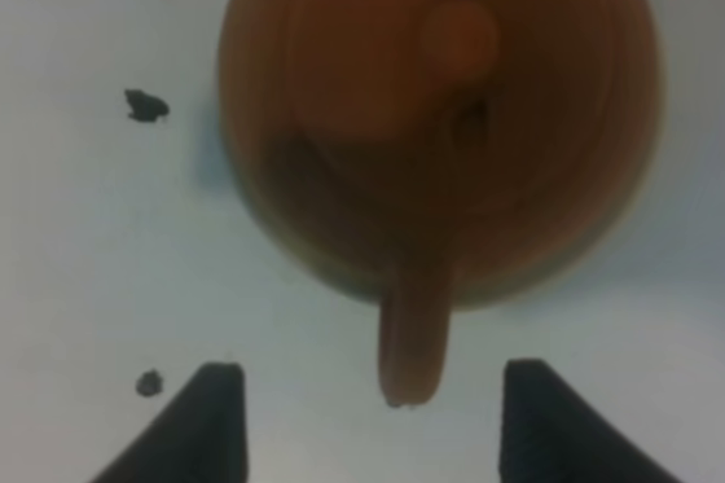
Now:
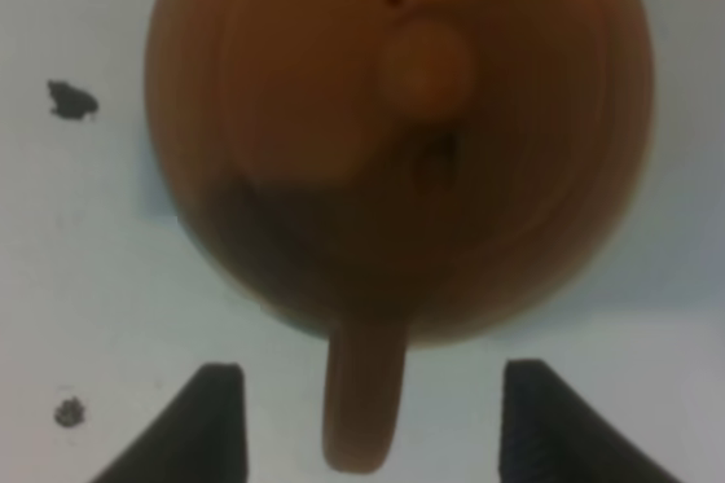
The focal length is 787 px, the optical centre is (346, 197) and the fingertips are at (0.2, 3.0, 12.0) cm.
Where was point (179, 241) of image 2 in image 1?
[240, 225]
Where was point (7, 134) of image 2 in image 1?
[90, 137]
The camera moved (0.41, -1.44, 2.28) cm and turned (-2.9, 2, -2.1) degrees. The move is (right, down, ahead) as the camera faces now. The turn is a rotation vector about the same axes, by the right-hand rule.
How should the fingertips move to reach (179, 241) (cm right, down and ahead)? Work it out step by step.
In image 1: (240, 225)
Lens distortion: small
Without the rotation = (240, 225) rotated by (2.9, -2, 2.1) degrees = (212, 181)
Shift in y = 181 − 241 = -60 px
Pixels from centre = 181 − 197 = -16 px
Depth = (focal length × move down − pixels from centre × move ahead) / shift = (787 × (-1.44) − (-16) × 2.28) / (-60) = (-1133.28 − (-36.48)) / (-60) = -1096.8 / (-60) = 18.3 cm
Right of the camera = (x − centre x) × depth / focal length = (179 − 346) × 18.3 / 787 = -3.9 cm
Down from the camera = (y − centre y) × depth / focal length = (241 − 197) × 18.3 / 787 = 1.0 cm
Offset = (right, down, depth) − fingertips = (-3.9, 1.0, 18.3) − (0.2, 3.0, 12.0) = (-4.1, -2.0, 6.3) cm
Would closing now pinch that exact spot? no
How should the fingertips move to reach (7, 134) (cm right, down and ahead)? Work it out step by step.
In image 1: (90, 137)
Lens distortion: small
Without the rotation = (90, 137) rotated by (2.9, -2, 2.1) degrees = (61, 86)
Shift in x = 61 − 7 = 54 px
Pixels from centre = 61 − 346 = -285 px
Depth = (focal length × move right − pixels from centre × move ahead) / shift = (787 × 0.41 − (-285) × 2.28) / 54 = (322.67 − (-649.8)) / 54 = 972.47 / 54 = 18.0 cm
Right of the camera = (x − centre x) × depth / focal length = (7 − 346) × 18.0 / 787 = -7.8 cm
Down from the camera = (y − centre y) × depth / focal length = (134 − 197) × 18.0 / 787 = -1.4 cm
Offset = (right, down, depth) − fingertips = (-7.8, -1.4, 18.0) − (0.2, 3.0, 12.0) = (-8.0, -4.4, 6.0) cm
Would closing now pinch that exact spot? no
